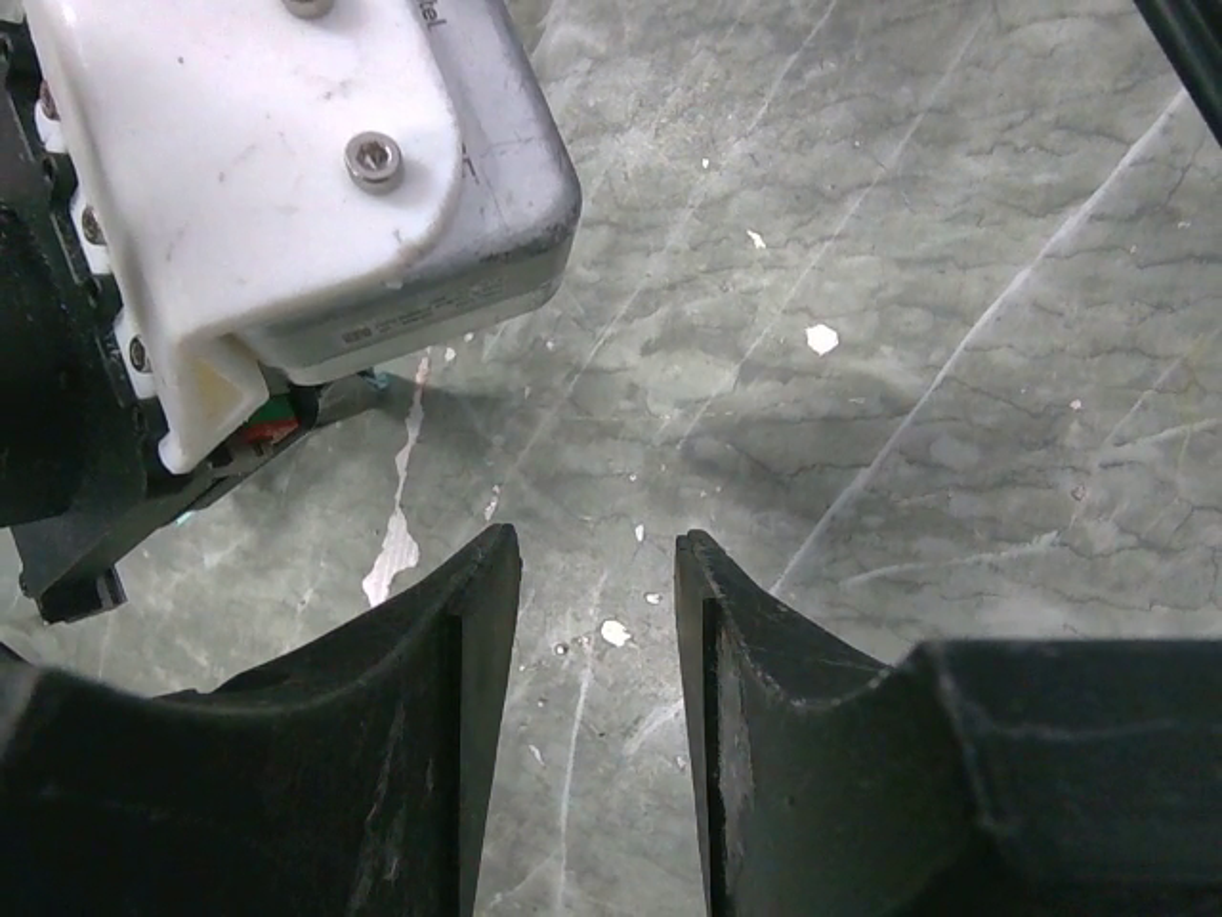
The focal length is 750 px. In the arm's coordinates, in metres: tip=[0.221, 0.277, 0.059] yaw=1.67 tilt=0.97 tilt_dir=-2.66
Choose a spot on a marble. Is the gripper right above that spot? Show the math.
Marble: at (969, 186)
Where the gripper would land: (704, 517)
Error right in the image ≈ 0.062 m
Error up in the image ≈ 0.075 m
Image right, in the arm's axes = (cos(yaw), sin(yaw)) = (cos(1.67), sin(1.67)) = (-0.099, 0.995)
Image up, in the arm's axes = (-sin(yaw), cos(yaw)) = (-0.995, -0.099)
Move = error right × image right + error up × image up = 0.062 × (-0.099, 0.995) + 0.075 × (-0.995, -0.099) = (-0.081, 0.054) m
Target = tip + move = (0.221, 0.277) + (-0.081, 0.054) = (0.140, 0.331) m
Length of the move = √((-0.081)² + 0.054²) = 0.097 m
Lined up (within 0.02 m)? 0.097 ≥ 0.02, so no
